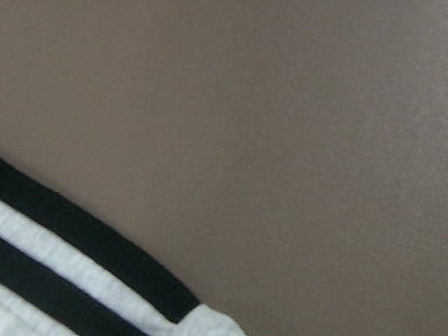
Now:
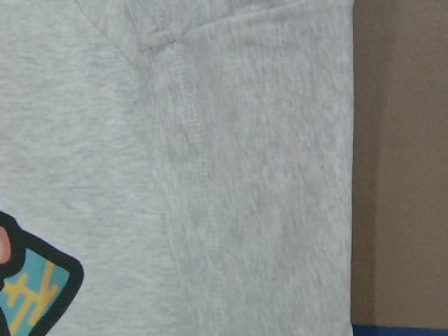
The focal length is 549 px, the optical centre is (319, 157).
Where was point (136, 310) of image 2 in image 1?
out of view
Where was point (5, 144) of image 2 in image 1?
out of view
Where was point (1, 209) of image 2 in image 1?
out of view
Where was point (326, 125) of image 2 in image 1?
out of view
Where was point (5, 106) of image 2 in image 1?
out of view
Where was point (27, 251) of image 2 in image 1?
out of view
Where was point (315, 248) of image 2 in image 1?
out of view
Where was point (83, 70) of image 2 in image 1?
out of view
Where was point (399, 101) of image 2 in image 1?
out of view
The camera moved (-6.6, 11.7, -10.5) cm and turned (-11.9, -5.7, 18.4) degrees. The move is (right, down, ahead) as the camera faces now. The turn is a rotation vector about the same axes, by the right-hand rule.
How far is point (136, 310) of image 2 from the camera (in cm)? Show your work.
Match in image 1: out of view, so can't triangulate
Depth by eye ≈ 29.3 cm
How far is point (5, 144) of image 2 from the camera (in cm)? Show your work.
Match in image 1: out of view, so can't triangulate
Depth by eye ≈ 31.1 cm
